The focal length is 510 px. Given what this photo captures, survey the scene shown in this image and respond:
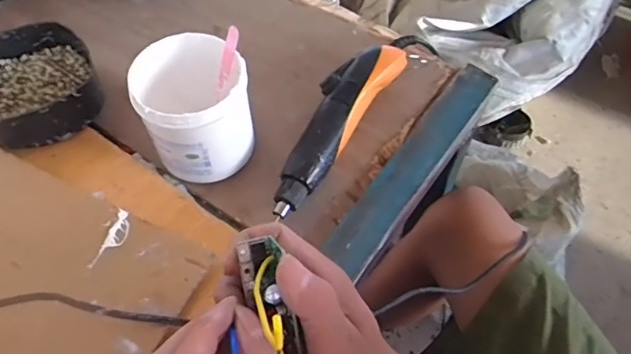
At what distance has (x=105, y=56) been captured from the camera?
1.912ft

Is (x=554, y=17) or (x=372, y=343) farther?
(x=554, y=17)

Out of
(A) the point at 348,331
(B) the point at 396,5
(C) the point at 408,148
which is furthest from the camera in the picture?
(B) the point at 396,5

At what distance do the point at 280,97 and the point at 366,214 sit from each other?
0.169 meters

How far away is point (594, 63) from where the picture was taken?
1928 mm

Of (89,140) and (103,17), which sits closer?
(89,140)

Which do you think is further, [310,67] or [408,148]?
[310,67]

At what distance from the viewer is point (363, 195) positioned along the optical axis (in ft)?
1.621

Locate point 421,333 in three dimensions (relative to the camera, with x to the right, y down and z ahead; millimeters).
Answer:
(246, 363, 1187)

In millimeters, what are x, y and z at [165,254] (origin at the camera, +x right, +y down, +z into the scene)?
(-125, 65, 435)

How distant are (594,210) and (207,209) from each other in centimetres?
131.3

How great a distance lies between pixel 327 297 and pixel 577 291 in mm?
1260

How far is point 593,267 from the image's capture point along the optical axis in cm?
134.6

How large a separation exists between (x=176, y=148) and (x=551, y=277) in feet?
1.400

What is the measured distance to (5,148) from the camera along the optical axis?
0.485 metres

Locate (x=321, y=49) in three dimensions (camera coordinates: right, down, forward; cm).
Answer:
(0.7, -14.7, 59.6)

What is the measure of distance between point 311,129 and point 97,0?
1.155 ft

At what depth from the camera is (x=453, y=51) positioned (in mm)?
1328

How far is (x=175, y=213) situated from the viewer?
1.560ft

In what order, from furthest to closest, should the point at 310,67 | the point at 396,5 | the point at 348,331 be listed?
the point at 396,5 → the point at 310,67 → the point at 348,331

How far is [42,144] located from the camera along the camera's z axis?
1.642 feet

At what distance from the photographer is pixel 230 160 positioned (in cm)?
46.8

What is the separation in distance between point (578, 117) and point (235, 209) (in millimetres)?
1517
